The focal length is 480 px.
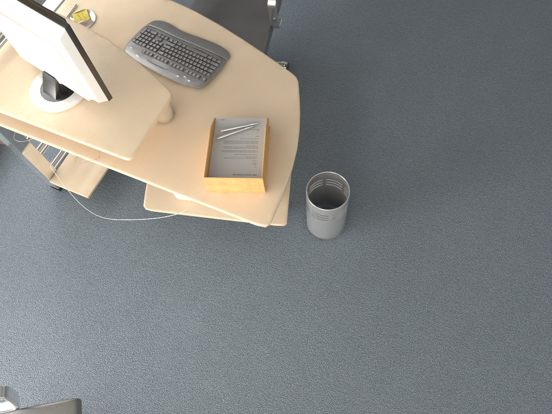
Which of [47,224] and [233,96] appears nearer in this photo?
[233,96]

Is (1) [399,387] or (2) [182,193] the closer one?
(2) [182,193]

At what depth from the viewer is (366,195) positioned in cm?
265

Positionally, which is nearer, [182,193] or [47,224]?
[182,193]

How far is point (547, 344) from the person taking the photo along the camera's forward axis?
2260 mm

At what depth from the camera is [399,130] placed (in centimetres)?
282

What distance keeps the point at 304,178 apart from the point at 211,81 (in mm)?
843

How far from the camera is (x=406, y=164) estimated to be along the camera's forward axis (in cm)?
272

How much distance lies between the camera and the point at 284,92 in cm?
208

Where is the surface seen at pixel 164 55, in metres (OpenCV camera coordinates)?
(-0.51, -0.69, 2.18)

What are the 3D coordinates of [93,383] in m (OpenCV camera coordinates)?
(-0.89, 0.85, 2.32)

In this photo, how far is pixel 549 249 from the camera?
8.05 feet

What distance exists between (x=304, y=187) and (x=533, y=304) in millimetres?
1297

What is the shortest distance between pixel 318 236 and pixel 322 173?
0.40 metres

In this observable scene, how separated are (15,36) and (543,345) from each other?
8.60ft

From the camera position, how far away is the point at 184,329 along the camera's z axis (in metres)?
2.40

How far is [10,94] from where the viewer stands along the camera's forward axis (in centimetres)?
197

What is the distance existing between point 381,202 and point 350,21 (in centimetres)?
136

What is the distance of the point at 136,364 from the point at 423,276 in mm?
1499

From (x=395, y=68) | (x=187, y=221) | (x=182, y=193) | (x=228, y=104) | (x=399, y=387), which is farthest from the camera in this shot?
(x=395, y=68)

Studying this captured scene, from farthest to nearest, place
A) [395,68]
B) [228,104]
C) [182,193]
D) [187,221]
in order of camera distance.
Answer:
[395,68] > [187,221] > [228,104] > [182,193]

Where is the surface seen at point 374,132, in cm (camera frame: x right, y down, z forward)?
(58, -44, 282)

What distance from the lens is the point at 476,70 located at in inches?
117
